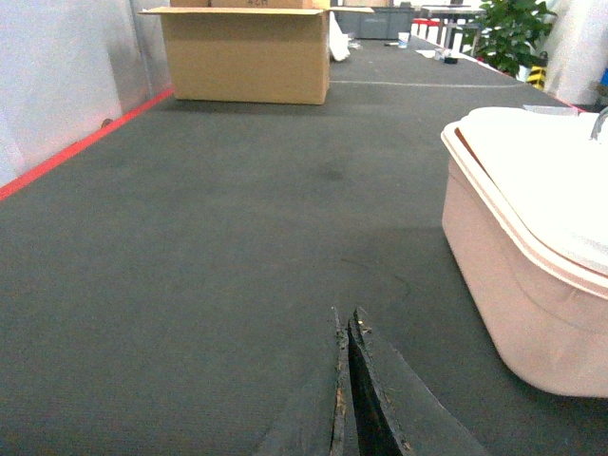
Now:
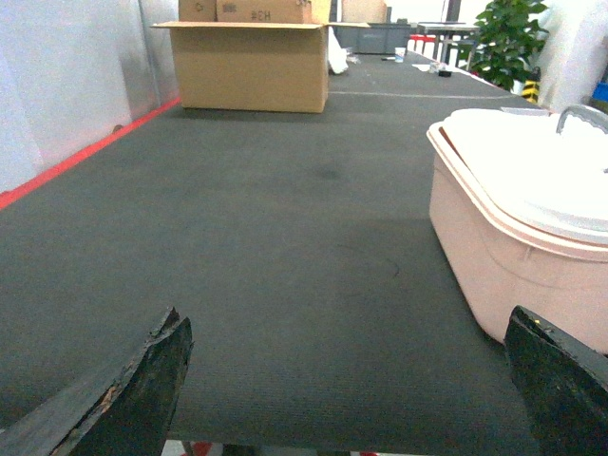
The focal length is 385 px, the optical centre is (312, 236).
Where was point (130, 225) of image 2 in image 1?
[114, 236]
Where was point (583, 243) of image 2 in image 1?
out of view
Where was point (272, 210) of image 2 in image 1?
[269, 217]
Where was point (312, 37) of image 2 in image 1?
[312, 23]
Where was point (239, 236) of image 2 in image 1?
[233, 248]
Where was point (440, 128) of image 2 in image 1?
[456, 130]
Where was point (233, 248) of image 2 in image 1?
[225, 263]
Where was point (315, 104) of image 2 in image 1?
[316, 95]
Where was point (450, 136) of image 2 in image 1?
[469, 140]
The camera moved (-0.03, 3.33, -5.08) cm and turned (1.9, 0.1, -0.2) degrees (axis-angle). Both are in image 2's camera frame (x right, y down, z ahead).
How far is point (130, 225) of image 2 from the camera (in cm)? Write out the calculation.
In image 1: (114, 236)
Lens distortion: small
With the camera's turn undone = (114, 236) rotated by (-1.9, -0.1, 0.2) degrees = (113, 248)
Shift in y = 248 - 225 = 23 px
Pixels from centre = 248 - 236 = 12 px
Depth = (focal length * move down - pixels from centre * move ahead) / shift = (385 * 3.33 - 12 * (-5.08)) / 23 = (1282.05 - (-60.96)) / 23 = 1343.01 / 23 = 58.4 cm
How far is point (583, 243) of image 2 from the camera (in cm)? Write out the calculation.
In image 1: out of view, so can't triangulate
Depth by eye: about 27.2 cm
